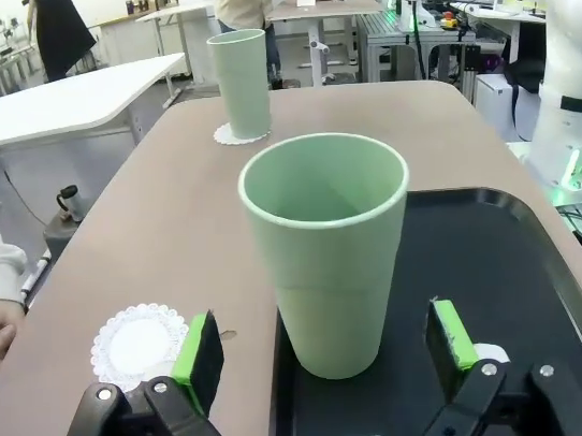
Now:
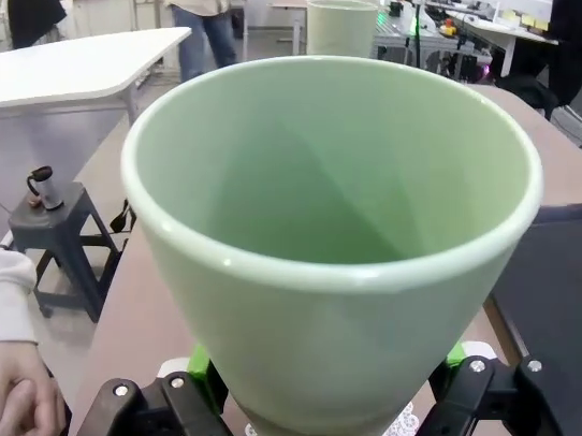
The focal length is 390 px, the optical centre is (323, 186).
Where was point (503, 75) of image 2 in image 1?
[511, 62]
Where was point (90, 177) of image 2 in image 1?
hidden
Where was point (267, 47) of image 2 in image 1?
[297, 54]
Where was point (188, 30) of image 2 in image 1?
[180, 57]
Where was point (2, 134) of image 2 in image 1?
[44, 158]
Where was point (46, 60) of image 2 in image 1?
[61, 96]
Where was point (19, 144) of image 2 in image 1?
[60, 166]
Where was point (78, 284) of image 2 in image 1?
hidden
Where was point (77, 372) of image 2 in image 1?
hidden
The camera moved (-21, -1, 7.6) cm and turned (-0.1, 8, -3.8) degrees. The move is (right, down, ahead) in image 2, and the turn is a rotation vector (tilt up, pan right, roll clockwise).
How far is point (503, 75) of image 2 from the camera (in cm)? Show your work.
Match in image 1: (511, 62)
Lens distortion: too large to triangulate
Estimated depth ≈ 209.6 cm
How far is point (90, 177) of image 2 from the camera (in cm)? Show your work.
Match in image 1: hidden, so can't triangulate
Estimated depth ≈ 199.5 cm
